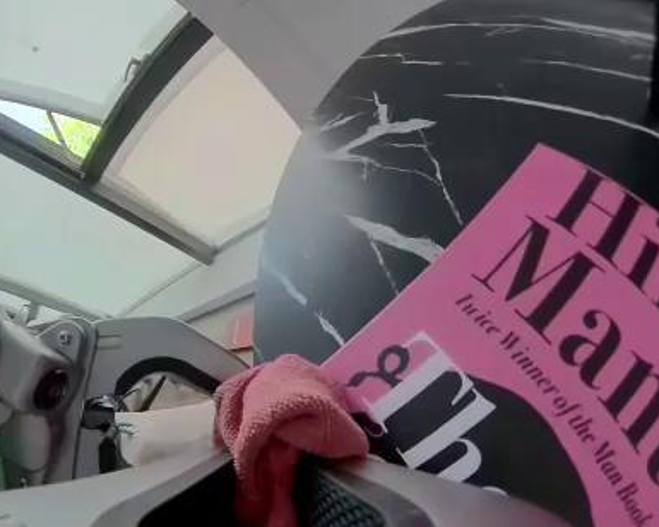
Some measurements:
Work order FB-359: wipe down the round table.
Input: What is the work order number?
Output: FB-359
Input: How far off is the cloth at (279,413) from whoever took this picture? Say it as you would aloud.
Output: Seven centimetres.
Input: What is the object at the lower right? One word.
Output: Book
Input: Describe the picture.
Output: A gripper holds a pink cloth near a pink book on a round black marble-patterned table, with roof windows at the upper left.
Input: Which is farther out, the point at (60,266) or the point at (305,509)?
Output: The point at (60,266).
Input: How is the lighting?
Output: Daylight comes in from the upper left, leaving a soft glare on the dark surface.
